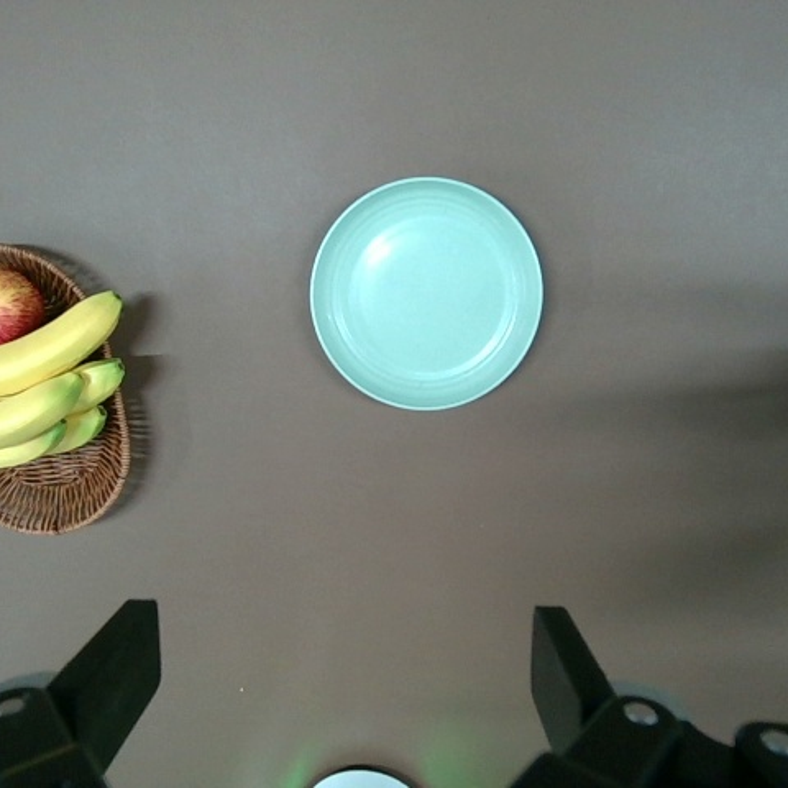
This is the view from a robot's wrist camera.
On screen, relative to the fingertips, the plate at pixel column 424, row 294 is higher.
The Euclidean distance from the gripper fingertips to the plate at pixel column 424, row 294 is 43.4 cm.
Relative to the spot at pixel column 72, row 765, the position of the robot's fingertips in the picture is higher.
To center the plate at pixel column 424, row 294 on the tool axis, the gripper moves 4.4 cm right and 12.1 cm up.
